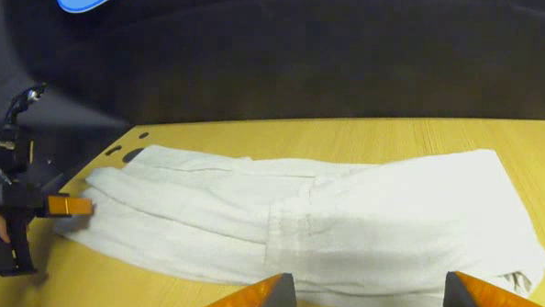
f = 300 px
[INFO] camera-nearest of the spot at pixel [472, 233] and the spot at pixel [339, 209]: The spot at pixel [472, 233]
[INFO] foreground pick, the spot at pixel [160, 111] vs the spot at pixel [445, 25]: The spot at pixel [445, 25]
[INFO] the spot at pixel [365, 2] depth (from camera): 13 in
